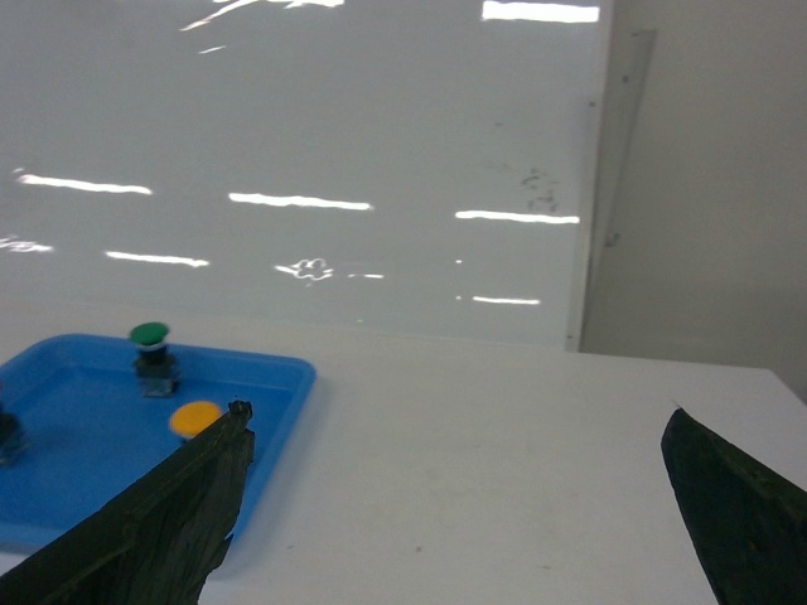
Prompt: Measure the sideways offset of the yellow cap from the jaws. Use cm. Positive means right.
Response: -19.1

Prompt: How far away from the viewer does the yellow cap sit (cm)?
Response: 41.0

